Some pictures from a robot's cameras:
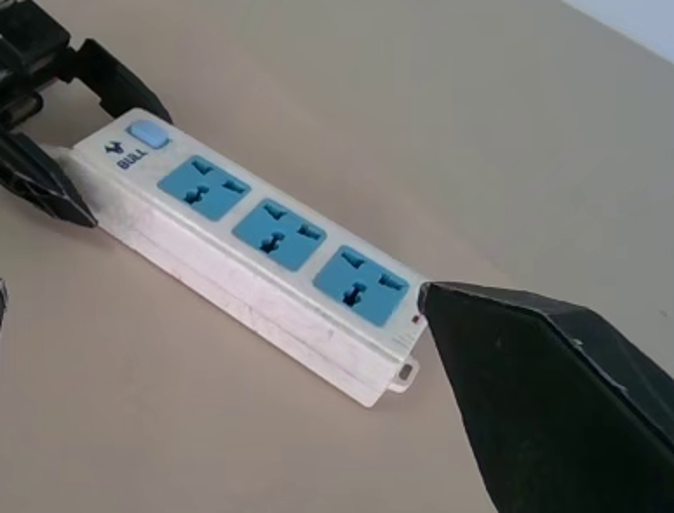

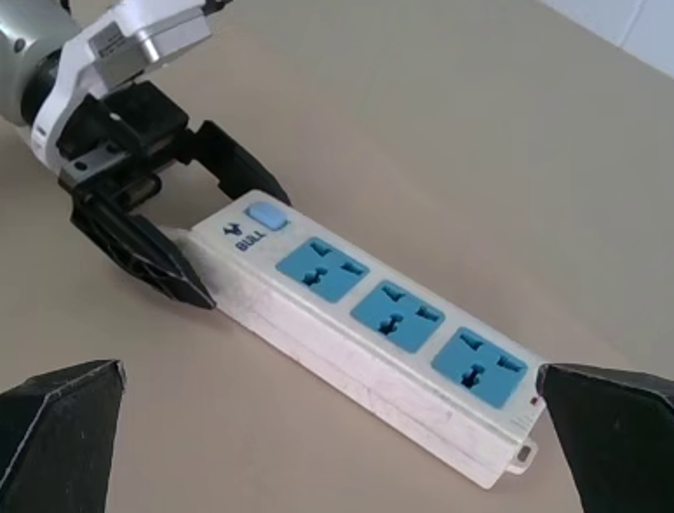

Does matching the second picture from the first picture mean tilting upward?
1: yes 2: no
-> 1: yes
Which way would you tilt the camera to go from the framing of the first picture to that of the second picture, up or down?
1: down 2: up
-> 2: up
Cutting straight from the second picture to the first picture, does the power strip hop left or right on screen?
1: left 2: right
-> 1: left
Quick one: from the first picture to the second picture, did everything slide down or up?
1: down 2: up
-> 1: down
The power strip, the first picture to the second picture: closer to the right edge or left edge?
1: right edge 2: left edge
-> 1: right edge
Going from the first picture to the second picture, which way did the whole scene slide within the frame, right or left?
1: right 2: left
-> 1: right
